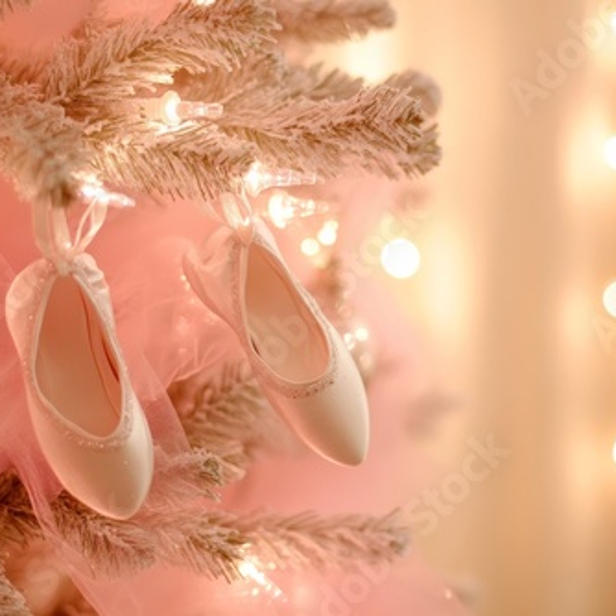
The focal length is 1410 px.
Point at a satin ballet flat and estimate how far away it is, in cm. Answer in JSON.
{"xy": [80, 373], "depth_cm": 49.0}
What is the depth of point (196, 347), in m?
0.544
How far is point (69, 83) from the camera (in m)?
0.452
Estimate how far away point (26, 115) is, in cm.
42.2
